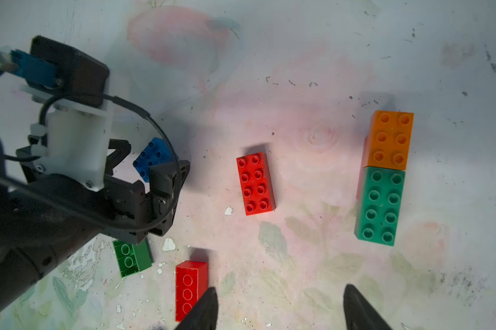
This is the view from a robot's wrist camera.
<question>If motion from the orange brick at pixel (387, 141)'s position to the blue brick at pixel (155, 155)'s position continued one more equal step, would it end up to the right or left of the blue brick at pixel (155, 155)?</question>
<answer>Left</answer>
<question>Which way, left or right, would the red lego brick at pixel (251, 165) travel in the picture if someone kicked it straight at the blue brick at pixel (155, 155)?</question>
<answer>Left</answer>
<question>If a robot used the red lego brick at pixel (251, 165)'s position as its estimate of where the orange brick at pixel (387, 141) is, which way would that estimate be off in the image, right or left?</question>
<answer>Left</answer>
